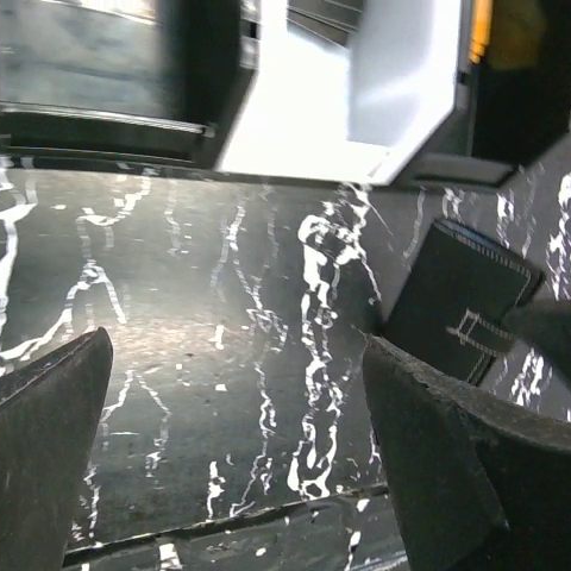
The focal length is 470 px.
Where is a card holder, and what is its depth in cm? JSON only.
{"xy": [466, 280], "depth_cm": 29.2}
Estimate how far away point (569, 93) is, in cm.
30.9
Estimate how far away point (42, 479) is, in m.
0.101
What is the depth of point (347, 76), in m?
0.314
